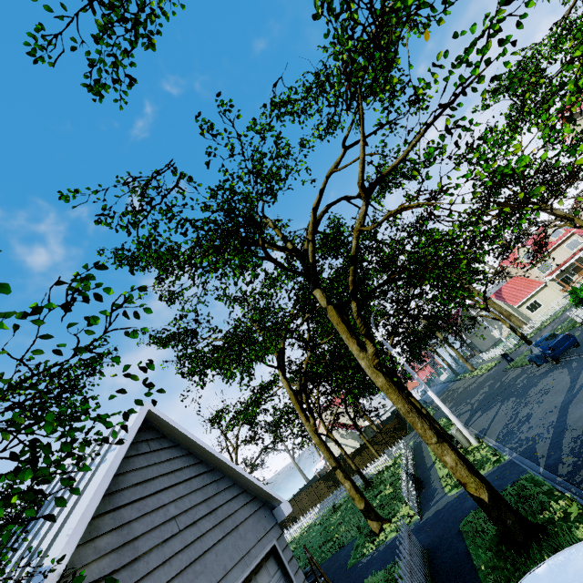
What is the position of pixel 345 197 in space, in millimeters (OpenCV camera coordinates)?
(2577, -4483, 13859)

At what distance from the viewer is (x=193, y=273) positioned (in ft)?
35.5

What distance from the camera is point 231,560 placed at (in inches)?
219

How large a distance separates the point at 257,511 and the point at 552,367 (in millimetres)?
19415

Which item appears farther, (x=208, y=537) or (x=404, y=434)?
(x=404, y=434)

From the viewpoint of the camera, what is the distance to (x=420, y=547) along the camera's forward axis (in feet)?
29.3

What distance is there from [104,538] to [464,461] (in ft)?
24.6

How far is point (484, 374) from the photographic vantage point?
34.6 metres

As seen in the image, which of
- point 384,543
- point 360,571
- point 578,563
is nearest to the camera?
point 578,563

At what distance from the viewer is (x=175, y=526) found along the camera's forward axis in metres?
5.17

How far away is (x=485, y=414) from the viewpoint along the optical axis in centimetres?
1858

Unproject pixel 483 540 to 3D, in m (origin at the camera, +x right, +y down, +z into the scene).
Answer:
(4.94, 6.41, 7.50)

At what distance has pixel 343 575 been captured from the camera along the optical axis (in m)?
11.4

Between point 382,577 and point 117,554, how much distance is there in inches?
347

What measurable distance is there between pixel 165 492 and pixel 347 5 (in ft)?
28.6

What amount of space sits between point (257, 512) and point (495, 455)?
1048cm

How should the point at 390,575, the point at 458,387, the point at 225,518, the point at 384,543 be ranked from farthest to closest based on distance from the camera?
the point at 458,387 → the point at 384,543 → the point at 390,575 → the point at 225,518

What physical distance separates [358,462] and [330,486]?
191 inches

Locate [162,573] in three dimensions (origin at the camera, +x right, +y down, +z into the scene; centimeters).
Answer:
(-198, 433, 448)

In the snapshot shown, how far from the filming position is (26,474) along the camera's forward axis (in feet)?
4.67

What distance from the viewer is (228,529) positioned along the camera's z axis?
19.8 feet

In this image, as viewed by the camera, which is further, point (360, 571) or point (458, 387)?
point (458, 387)

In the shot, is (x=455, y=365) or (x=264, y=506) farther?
(x=455, y=365)
